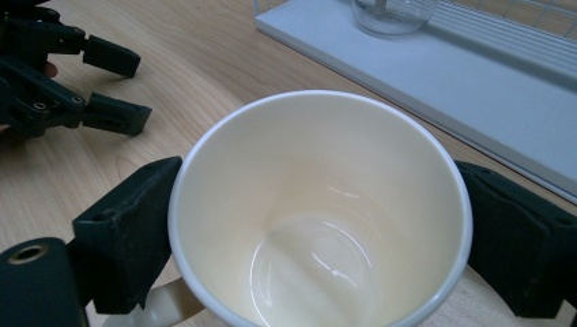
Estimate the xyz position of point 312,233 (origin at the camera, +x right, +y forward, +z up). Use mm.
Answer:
(11, 134, -31)

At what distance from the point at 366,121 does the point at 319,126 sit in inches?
0.68

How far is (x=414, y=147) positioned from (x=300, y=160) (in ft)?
0.142

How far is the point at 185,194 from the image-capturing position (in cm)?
8.7

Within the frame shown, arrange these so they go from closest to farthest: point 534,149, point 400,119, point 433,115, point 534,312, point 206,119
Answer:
1. point 534,312
2. point 400,119
3. point 534,149
4. point 433,115
5. point 206,119

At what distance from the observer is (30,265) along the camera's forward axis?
0.182 feet

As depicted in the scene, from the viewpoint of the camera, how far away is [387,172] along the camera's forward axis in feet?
0.341

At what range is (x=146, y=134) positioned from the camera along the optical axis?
22.8 centimetres

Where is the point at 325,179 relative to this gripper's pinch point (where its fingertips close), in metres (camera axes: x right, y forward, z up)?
(0.007, 0.012, 0.002)

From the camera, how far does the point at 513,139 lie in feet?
0.609

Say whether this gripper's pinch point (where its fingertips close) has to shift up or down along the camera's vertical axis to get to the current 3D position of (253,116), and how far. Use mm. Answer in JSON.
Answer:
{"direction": "up", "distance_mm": 25}

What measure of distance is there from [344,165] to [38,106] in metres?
0.174

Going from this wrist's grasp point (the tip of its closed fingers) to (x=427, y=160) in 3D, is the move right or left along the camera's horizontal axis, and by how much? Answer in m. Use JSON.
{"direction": "right", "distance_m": 0.034}

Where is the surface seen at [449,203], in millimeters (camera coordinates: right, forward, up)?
(46, 83, -11)

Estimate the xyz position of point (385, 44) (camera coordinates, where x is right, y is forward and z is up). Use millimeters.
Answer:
(85, 255, 104)

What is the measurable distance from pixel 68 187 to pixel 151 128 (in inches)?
2.70

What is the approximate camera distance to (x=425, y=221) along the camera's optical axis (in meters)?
0.092

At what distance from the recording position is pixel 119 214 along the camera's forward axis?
0.206 ft

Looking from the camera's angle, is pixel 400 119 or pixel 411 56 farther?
pixel 411 56

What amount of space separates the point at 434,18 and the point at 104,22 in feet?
1.169

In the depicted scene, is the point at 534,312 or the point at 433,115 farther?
the point at 433,115

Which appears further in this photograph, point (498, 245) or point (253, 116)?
point (253, 116)

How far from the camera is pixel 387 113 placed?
0.097 metres

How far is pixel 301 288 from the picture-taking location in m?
0.120

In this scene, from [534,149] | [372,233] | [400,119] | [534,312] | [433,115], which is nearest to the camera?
[534,312]

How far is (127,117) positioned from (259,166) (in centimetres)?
14.4

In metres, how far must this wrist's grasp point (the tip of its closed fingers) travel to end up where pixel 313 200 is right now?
0.022
